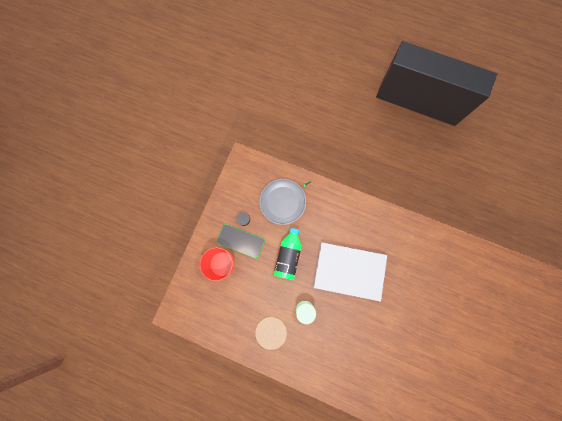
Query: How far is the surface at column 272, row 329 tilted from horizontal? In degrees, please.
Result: 0
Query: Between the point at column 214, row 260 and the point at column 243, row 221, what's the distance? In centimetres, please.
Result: 16.2
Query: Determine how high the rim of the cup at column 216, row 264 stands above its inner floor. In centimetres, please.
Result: 9.1
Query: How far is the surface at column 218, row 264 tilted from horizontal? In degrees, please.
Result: 0
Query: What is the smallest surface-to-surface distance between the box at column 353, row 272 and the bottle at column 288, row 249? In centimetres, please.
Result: 6.1
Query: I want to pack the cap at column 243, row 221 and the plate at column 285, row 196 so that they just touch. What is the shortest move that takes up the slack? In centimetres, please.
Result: 4.5
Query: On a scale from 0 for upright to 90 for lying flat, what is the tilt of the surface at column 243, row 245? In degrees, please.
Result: 90
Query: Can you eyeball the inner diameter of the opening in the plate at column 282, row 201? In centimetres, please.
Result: 14.9
